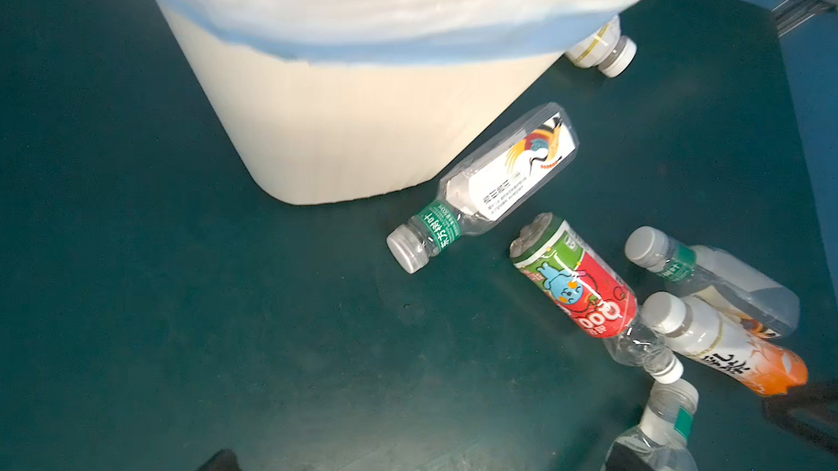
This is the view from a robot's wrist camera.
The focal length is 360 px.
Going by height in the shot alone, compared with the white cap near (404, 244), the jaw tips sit lower.
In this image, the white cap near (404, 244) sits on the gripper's left.
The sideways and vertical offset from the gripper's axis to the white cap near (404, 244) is 0.016 meters left and 0.060 meters down.
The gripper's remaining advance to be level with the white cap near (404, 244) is 0.219 meters.
